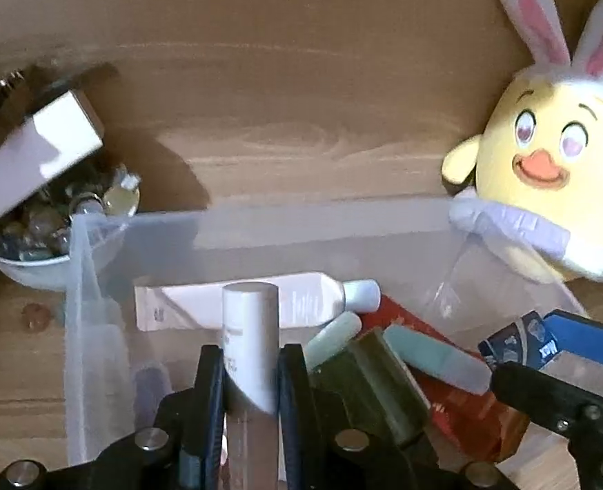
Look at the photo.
Tell me which of the point at <368, 451> and the point at <290, 177> sits nearer to the lens.
A) the point at <290, 177>
B) the point at <368, 451>
B) the point at <368, 451>
Compared with the point at <597, 241>, is the point at <27, 188> farther from the camera?
A) Yes
B) No
B) No
How far into the scene is the point at <179, 125>, counting from the camera?
A) 0.151 metres
B) 0.279 metres
C) 0.515 metres
B) 0.279 metres
In the actual world, the point at <27, 188> is how far from the point at <250, 108>?
A) 0.164 metres
B) 1.262 metres
C) 0.639 metres
D) 0.324 metres
A) 0.164 metres
